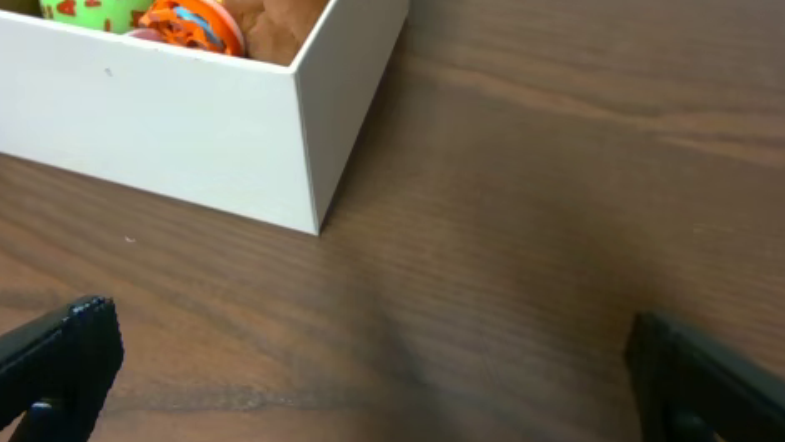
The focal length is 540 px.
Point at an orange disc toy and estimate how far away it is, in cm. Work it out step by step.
Pixel: (185, 15)
Endpoints: (157, 0), (244, 52)
Apparent span = √((244 - 157)² + (52 - 0)²) = 101 px
Actual span ≈ 5.0 cm
Distance from the camera = focal length × actual span / apparent span = 540 × 5.0 / 101 = 26.7 cm
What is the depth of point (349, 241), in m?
0.255
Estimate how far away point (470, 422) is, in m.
0.204
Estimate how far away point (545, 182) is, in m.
0.278
